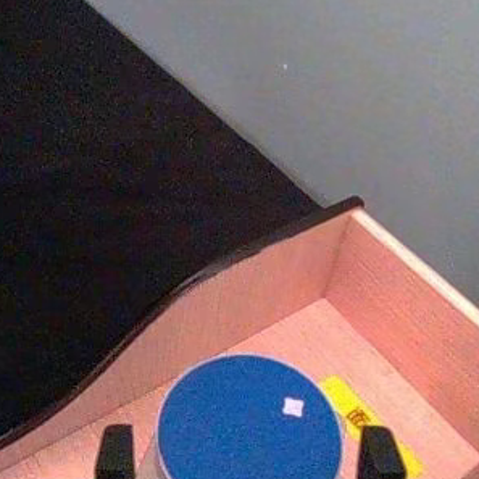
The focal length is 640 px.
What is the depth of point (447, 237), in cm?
38.0
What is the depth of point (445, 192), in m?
0.368
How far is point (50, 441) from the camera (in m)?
0.229
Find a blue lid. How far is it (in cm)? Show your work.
Location: (249, 434)
Endpoints: (158, 440), (339, 440)
Size in the image = 339 - 158 = 181 px
True size ≈ 5.0 cm
Depth = focal length × true size / size in the image = 640 × 5.0 / 181 = 17.7 cm
